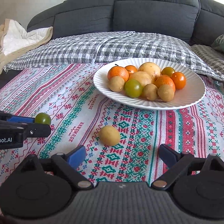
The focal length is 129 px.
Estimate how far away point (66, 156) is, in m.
0.094
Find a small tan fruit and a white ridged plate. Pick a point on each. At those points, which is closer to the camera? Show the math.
Small tan fruit: pixel (109, 135), depth ≈ 15.4 cm
White ridged plate: pixel (104, 86), depth ≈ 21.2 cm
Comparison: 15.4 < 21.2
Answer: small tan fruit
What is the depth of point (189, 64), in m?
0.289
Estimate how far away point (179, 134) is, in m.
0.170
